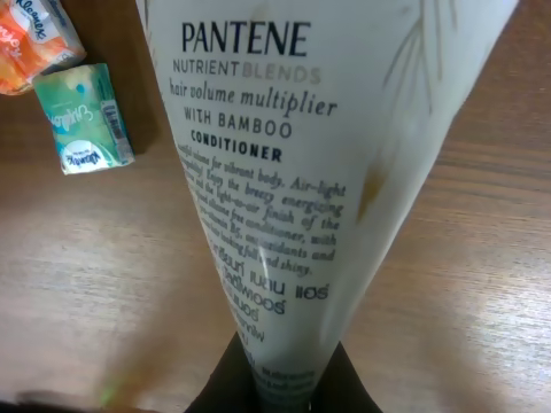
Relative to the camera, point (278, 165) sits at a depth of 5.5 centimetres.
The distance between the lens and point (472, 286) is 28.5 centimetres.
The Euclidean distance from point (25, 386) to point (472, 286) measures 49.0 centimetres.
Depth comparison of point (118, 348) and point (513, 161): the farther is point (118, 348).
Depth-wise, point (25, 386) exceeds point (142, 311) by 7.4 centimetres.
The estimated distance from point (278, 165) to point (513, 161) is 25.4 centimetres.
